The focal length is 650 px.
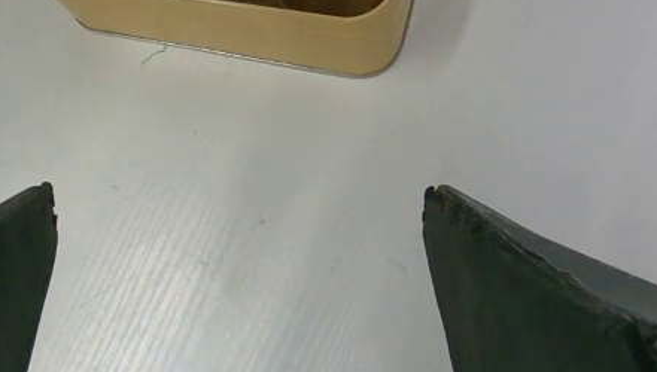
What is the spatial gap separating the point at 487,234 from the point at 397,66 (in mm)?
201

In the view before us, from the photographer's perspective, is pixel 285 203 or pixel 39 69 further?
pixel 39 69

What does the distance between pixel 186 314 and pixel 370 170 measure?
4.15 inches

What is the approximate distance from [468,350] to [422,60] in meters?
0.200

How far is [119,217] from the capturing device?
0.305 m

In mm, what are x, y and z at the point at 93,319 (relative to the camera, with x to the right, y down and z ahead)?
(-110, 62, 296)

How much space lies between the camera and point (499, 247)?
0.110m

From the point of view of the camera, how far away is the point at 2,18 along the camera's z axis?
33.9 centimetres

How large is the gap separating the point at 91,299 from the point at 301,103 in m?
0.136

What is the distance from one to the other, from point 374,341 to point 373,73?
0.120 meters

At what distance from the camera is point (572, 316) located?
0.088m

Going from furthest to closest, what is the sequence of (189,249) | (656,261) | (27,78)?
(27,78), (189,249), (656,261)

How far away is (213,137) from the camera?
309 mm

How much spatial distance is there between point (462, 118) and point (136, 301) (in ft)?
0.560

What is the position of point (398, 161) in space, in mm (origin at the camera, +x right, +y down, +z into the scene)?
(30, -12, 296)

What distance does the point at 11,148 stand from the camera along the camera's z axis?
0.320m

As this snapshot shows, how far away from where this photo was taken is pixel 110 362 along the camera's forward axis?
0.290m

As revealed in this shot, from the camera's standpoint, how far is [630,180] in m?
0.284

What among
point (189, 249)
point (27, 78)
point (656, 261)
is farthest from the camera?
point (27, 78)

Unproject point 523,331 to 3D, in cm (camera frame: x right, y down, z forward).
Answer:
(2.9, 2.1, 10.3)

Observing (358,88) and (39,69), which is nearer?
(358,88)

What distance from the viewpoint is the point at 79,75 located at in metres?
0.325

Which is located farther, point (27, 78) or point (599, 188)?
point (27, 78)
